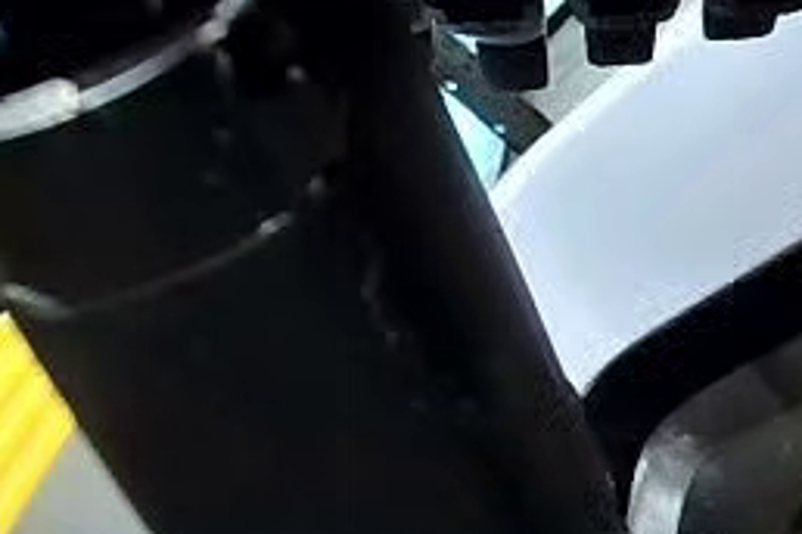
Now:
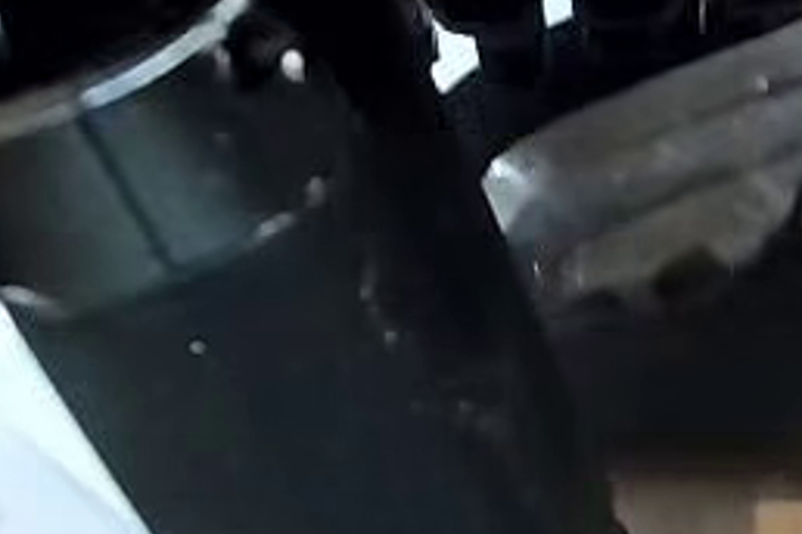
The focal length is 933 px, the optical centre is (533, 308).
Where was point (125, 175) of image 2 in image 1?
moved
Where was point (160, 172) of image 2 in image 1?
moved
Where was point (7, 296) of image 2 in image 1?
on the gripper
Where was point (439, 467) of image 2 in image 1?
on the gripper
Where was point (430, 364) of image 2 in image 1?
on the gripper
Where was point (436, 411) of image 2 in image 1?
on the gripper
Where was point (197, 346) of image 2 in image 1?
on the gripper
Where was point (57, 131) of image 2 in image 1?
on the gripper
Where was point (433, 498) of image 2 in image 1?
on the gripper
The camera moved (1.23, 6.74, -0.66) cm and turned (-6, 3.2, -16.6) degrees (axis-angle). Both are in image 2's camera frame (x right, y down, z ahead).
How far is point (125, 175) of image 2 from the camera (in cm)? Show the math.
In image 1: it moved, so can't triangulate
Depth: about 4.9 cm
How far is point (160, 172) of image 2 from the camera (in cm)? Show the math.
In image 1: it moved, so can't triangulate
Depth: about 5.0 cm
